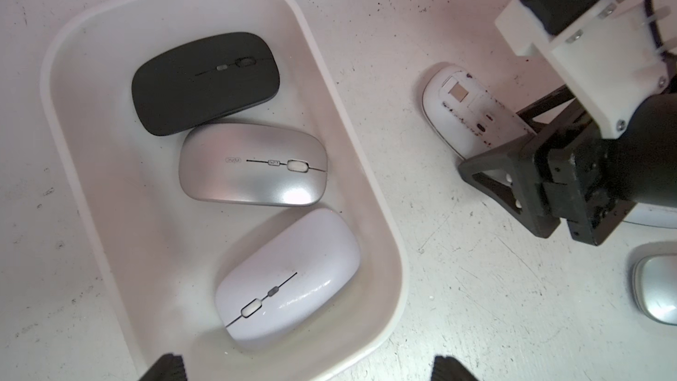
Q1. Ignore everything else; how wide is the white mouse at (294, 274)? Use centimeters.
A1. 6 centimeters or so.

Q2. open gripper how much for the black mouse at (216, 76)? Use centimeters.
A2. Best guess: 6 centimeters.

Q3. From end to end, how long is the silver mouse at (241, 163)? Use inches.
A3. 4 inches or so.

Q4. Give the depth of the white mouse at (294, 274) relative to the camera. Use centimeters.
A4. I'd say 22 centimeters.

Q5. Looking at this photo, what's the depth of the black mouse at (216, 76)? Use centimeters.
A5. I'd say 24 centimeters.

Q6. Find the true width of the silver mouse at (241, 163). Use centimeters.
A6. 6 centimeters

